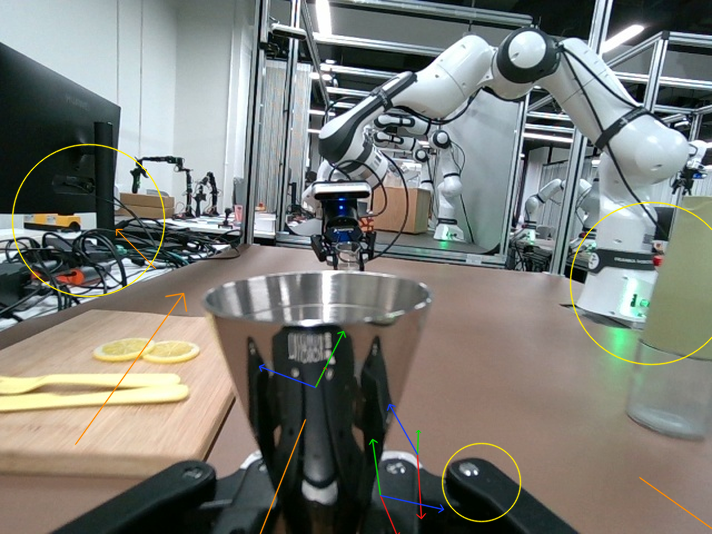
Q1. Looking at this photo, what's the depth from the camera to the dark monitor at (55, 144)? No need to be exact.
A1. 96 centimetres.

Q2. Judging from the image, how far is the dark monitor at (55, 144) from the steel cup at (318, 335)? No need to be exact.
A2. 116 centimetres.

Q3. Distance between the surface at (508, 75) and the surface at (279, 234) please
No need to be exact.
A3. 154 centimetres.

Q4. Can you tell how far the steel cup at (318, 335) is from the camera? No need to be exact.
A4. 7 centimetres.

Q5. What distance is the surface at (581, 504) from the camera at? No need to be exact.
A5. 31 centimetres.

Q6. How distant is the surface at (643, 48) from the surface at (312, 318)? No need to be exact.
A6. 271 centimetres.

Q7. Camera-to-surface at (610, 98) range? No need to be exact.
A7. 76 centimetres.

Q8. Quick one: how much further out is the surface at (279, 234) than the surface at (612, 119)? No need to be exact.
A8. 141 centimetres.

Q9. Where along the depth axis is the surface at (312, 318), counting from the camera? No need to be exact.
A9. 13 centimetres.

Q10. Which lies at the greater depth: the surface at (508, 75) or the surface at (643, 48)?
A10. The surface at (643, 48).

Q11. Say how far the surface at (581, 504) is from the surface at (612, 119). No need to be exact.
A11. 70 centimetres.

